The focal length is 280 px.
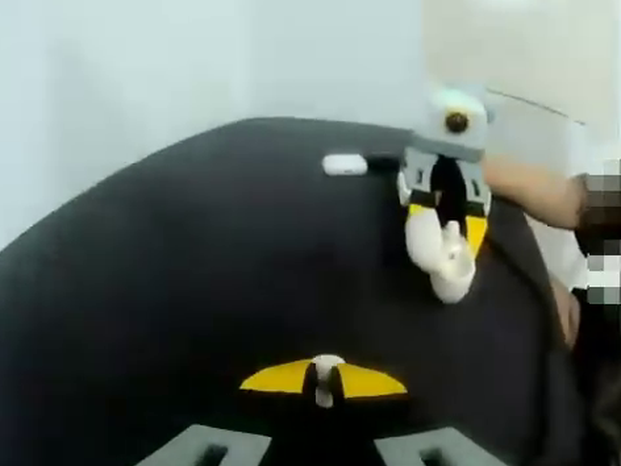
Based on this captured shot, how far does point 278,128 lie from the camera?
639 mm

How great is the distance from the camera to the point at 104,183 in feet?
1.318

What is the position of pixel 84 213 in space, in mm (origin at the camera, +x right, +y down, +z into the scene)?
(-329, -28, 306)

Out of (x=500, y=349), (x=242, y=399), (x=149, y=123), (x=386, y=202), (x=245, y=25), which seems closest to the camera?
(x=242, y=399)

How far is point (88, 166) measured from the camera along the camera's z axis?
0.397 meters

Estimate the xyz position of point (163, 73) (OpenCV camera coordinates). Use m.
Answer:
(-0.331, -0.354, 0.483)

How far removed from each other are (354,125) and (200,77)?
1.361 feet

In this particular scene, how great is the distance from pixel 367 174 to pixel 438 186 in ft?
0.380

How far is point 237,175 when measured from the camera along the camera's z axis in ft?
1.236

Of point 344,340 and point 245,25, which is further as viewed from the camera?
point 245,25

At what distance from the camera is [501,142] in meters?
0.582

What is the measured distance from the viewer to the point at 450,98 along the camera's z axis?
22.0 cm

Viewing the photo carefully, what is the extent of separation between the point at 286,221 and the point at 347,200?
0.078 metres

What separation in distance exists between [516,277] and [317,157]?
0.337m

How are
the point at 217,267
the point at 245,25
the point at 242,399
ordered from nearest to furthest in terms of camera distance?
1. the point at 242,399
2. the point at 217,267
3. the point at 245,25

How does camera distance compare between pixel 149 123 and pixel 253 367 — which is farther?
pixel 149 123

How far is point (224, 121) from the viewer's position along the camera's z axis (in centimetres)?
72.0

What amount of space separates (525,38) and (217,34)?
2.594 ft

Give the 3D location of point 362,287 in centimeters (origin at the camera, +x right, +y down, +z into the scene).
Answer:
(3.7, 3.9, 19.2)

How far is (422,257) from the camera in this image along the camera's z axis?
15.8cm

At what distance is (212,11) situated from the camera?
513mm

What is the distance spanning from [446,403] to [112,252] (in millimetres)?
303

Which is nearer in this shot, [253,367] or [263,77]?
[253,367]
